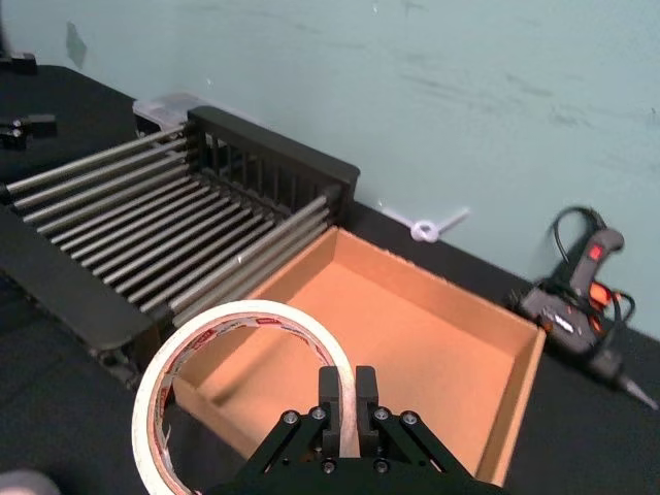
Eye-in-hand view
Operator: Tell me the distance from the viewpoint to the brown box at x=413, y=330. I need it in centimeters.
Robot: 35.0 centimeters
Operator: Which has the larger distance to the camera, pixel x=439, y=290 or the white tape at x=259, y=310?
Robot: pixel x=439, y=290
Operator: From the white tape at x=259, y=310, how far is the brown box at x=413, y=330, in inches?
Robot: 7.7 inches
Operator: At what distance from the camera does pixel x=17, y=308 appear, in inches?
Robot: 12.8 inches
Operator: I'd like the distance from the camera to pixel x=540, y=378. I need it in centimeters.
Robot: 32.6 centimeters
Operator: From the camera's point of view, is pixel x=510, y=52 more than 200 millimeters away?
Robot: yes
